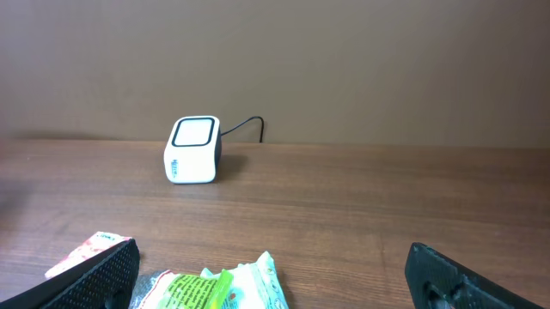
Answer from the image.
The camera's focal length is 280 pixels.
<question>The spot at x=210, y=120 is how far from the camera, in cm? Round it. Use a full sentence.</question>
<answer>In this image, the depth of the spot at x=210, y=120 is roughly 54 cm.</answer>
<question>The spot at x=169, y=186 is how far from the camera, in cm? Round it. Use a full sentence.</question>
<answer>In this image, the depth of the spot at x=169, y=186 is roughly 49 cm.</answer>
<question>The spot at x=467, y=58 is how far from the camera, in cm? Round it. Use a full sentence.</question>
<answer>In this image, the depth of the spot at x=467, y=58 is roughly 51 cm.</answer>
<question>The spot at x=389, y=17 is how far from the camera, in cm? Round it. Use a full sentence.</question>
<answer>In this image, the depth of the spot at x=389, y=17 is roughly 50 cm.</answer>
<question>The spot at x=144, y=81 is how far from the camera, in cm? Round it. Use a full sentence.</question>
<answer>In this image, the depth of the spot at x=144, y=81 is roughly 63 cm.</answer>
